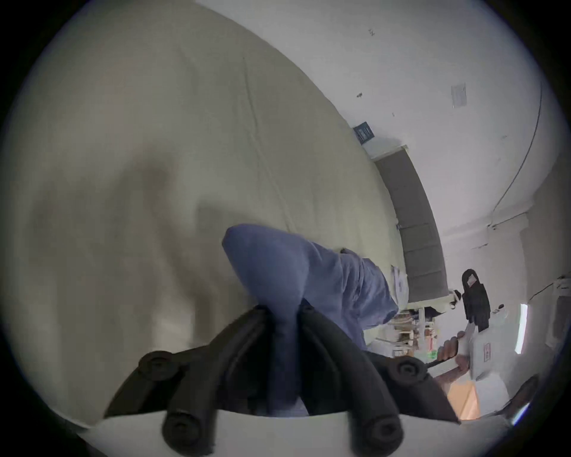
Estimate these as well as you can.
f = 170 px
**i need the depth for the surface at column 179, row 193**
12.1 centimeters.

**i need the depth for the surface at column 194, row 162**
13.4 centimeters.

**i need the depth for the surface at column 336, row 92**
77.7 centimeters.

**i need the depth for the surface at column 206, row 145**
14.6 centimeters.

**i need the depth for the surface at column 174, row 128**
12.3 centimeters.

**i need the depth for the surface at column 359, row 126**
101.2 centimeters.

